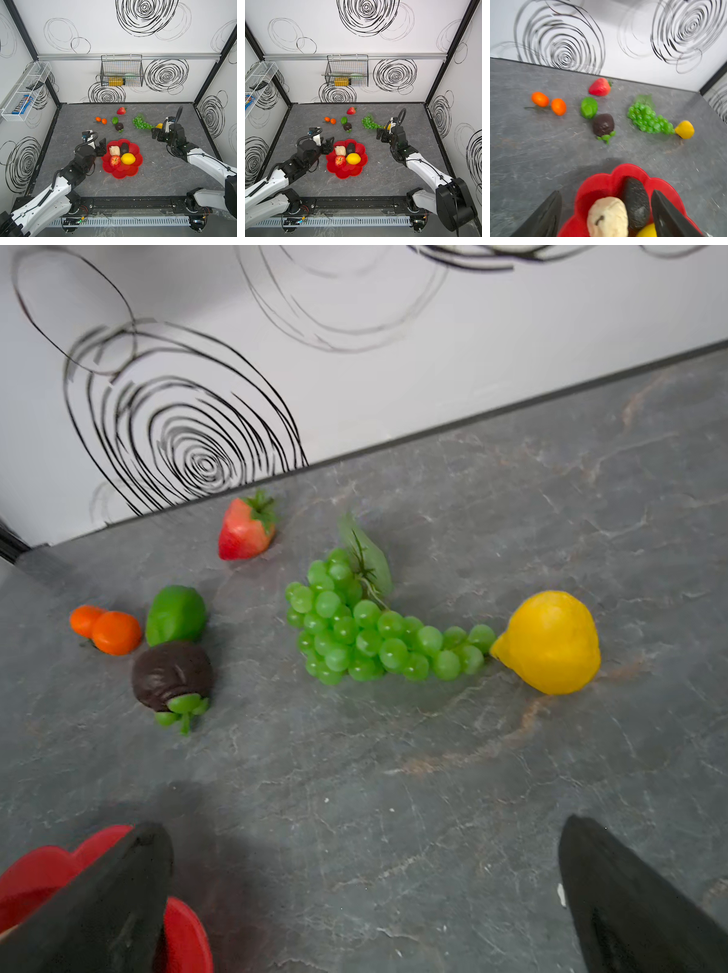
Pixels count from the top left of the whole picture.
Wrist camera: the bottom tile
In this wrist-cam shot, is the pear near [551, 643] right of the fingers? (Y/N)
Y
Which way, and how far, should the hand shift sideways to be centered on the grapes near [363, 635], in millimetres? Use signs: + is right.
2
